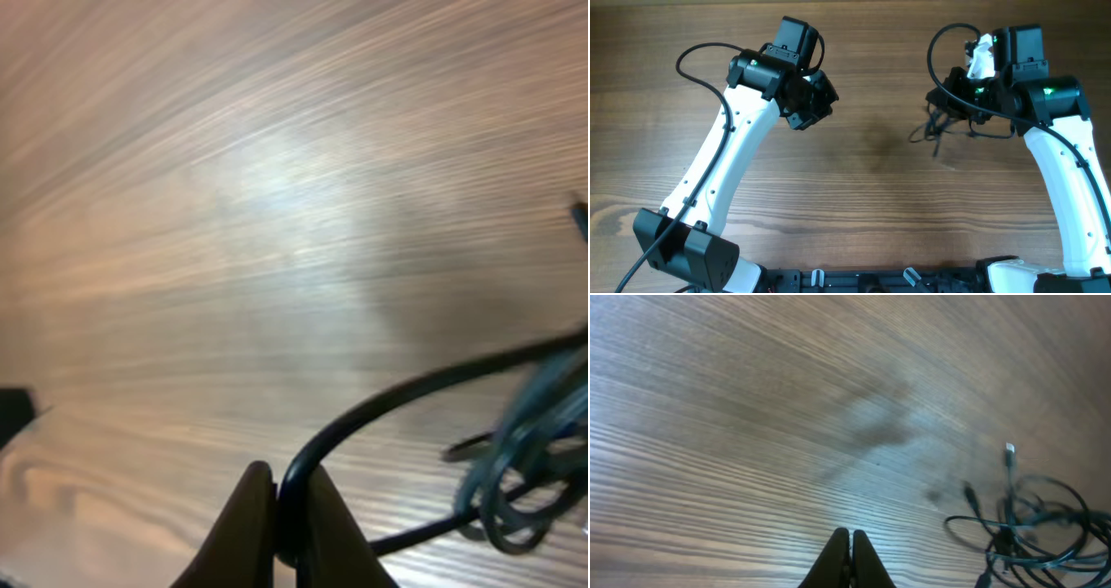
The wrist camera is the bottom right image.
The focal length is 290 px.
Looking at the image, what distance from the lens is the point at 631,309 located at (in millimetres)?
209

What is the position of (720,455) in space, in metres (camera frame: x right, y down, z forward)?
(-0.124, 0.013, 0.276)

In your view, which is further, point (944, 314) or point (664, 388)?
point (944, 314)

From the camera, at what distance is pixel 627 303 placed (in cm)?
20.7

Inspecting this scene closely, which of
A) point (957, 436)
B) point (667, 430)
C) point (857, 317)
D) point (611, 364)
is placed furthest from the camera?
point (957, 436)

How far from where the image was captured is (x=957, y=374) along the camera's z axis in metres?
0.343

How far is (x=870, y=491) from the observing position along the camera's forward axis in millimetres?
365

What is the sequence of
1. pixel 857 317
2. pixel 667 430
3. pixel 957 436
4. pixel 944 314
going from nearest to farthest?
1. pixel 667 430
2. pixel 857 317
3. pixel 944 314
4. pixel 957 436

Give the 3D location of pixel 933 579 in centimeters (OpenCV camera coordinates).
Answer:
(14.7, 24.3, 50.2)

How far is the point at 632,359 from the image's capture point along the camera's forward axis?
221 millimetres

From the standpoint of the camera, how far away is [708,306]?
226 mm

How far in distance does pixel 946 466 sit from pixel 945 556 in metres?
0.186

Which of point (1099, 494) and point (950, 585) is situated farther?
point (1099, 494)

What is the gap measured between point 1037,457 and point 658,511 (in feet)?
1.761

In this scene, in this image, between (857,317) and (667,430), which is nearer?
(667,430)

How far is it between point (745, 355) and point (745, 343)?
1.0cm

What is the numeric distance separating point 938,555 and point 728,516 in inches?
13.59

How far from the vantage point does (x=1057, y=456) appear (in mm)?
494

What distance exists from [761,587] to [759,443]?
199 mm

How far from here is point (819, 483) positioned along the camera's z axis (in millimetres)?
332

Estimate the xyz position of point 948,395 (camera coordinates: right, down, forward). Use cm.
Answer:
(12.0, -5.6, 35.1)

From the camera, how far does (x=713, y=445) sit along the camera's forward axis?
0.885 feet

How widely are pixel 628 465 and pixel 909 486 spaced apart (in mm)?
309
